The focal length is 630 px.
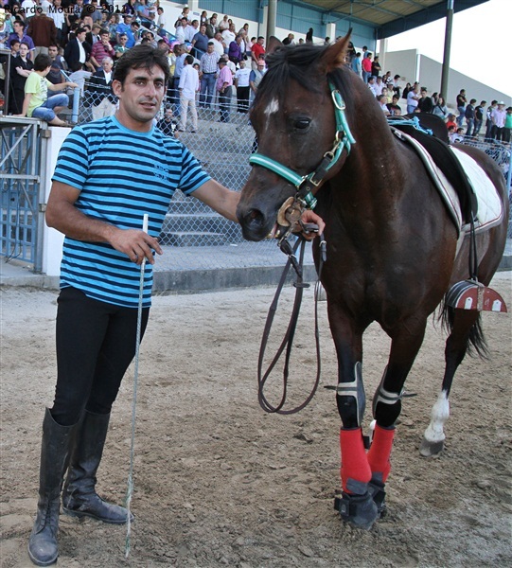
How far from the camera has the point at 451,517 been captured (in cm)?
303

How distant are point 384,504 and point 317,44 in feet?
7.09

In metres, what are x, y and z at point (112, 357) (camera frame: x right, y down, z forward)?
(-0.61, 0.31, 2.67)

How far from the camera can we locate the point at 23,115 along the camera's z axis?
823 cm

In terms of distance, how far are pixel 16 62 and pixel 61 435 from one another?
867 centimetres

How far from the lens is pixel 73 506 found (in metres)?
2.80

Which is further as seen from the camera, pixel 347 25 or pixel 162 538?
pixel 347 25

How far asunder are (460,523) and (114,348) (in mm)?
1820

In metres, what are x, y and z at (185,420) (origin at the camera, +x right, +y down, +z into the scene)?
(-0.45, 0.87, 4.00)

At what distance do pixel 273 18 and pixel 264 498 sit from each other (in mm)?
16606

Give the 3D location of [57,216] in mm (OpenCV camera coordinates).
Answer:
(-758, -258, 2391)

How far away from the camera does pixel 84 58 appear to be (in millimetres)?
11828

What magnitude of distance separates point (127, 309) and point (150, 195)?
1.58 ft

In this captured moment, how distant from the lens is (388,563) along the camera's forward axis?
2.61 meters

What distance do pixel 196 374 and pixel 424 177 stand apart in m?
2.59

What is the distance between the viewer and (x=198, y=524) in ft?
9.16

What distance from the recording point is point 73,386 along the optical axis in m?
2.47

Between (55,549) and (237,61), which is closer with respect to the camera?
(55,549)

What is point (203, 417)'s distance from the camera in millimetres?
4074

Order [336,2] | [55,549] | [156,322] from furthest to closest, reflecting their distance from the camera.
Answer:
[336,2] > [156,322] > [55,549]

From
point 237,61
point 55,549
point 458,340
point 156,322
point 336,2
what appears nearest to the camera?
point 55,549

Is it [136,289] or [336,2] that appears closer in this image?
[136,289]

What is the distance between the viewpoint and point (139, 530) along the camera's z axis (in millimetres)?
2713
